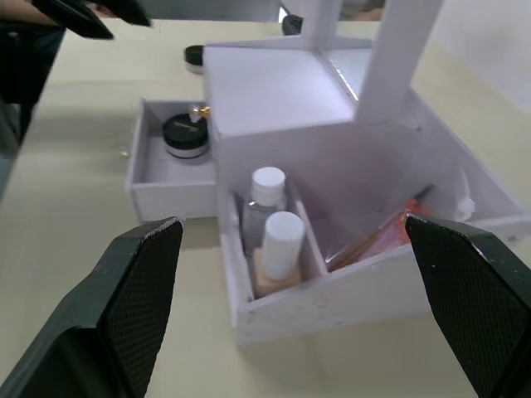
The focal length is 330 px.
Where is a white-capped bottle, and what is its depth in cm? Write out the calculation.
Pixel: (266, 201)
Edge pixels: (251, 255), (275, 167)
Apparent size = √((275 - 251)² + (255 - 167)²) = 91 px
Real size ≈ 7.4 cm
Depth = focal length · real size / apparent size = 330 · 7.4 / 91 = 26.8 cm
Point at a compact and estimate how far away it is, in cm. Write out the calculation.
Pixel: (185, 137)
Edge pixels: (183, 113), (187, 158)
Apparent size = √((187 - 183)² + (158 - 113)²) = 45 px
Real size ≈ 5.7 cm
Depth = focal length · real size / apparent size = 330 · 5.7 / 45 = 41.8 cm
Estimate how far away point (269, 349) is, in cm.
27.1
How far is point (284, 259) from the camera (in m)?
0.22
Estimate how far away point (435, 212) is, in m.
0.28
